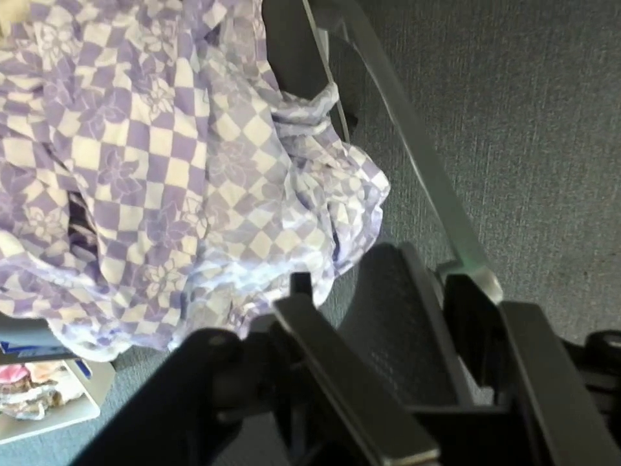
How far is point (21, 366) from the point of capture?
4.259 ft

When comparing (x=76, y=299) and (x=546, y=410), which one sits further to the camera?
(x=76, y=299)

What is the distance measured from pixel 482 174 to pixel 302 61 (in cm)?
99.4

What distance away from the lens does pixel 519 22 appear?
1078mm

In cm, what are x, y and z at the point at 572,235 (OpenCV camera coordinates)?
(71.3, 0.8, 132.4)

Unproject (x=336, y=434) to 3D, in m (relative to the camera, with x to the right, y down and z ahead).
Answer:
(0.005, 0.036, 0.084)

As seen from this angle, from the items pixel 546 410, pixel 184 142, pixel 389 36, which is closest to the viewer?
pixel 546 410

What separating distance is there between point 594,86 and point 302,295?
125.7 cm

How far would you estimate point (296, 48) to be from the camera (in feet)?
1.141

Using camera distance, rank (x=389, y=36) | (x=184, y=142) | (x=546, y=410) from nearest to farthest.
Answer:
(x=546, y=410)
(x=184, y=142)
(x=389, y=36)

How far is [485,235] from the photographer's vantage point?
4.348ft

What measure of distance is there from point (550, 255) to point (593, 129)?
1.171 feet

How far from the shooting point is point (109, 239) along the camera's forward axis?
0.337 metres

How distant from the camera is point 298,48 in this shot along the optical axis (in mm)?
348

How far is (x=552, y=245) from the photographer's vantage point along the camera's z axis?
1338 millimetres

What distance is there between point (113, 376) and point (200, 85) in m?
1.406

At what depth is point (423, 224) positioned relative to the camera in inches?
50.75

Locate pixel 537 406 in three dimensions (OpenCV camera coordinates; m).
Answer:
(0.042, 0.032, 0.089)

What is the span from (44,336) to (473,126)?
1046 millimetres

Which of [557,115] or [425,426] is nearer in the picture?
[425,426]

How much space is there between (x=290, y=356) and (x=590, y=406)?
60 mm

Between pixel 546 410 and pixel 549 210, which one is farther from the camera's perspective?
pixel 549 210

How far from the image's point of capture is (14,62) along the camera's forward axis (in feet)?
1.068
